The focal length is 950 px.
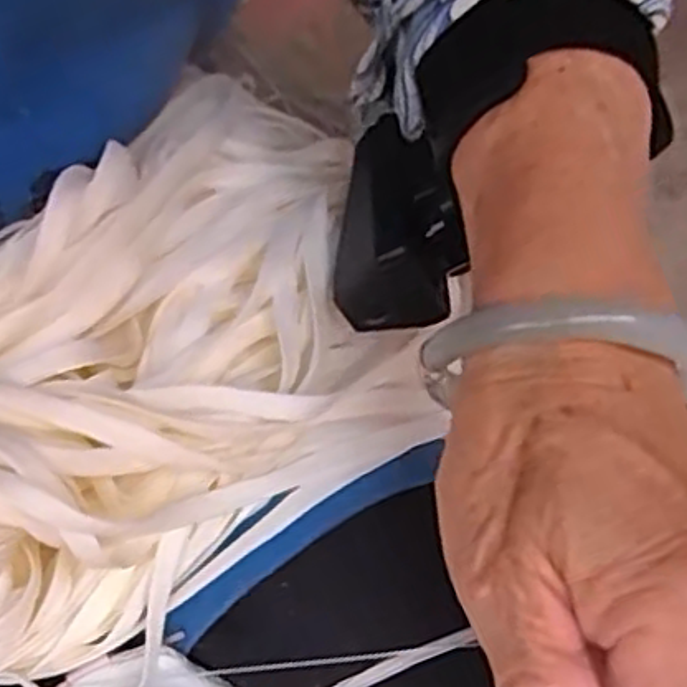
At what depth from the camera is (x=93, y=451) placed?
266mm

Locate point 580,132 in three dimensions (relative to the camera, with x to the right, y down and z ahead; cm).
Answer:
(5.4, -4.7, 24.8)

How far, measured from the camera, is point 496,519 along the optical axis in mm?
207

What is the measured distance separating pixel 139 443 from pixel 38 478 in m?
0.034

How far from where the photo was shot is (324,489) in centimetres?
29.8

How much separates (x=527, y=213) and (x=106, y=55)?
5.74 inches

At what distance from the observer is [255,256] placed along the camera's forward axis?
315 millimetres

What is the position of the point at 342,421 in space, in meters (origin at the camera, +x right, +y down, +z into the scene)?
(-0.001, 0.027, 0.313)

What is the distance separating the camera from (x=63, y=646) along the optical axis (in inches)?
11.07

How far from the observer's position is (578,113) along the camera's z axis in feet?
0.827

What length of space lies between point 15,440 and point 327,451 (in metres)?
0.100

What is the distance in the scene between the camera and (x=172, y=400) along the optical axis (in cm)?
28.0

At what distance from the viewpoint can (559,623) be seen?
19.6cm

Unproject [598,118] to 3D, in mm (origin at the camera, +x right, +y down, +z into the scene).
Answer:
(58, -50, 251)

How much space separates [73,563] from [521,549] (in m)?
0.147

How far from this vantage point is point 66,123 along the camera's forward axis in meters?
0.310
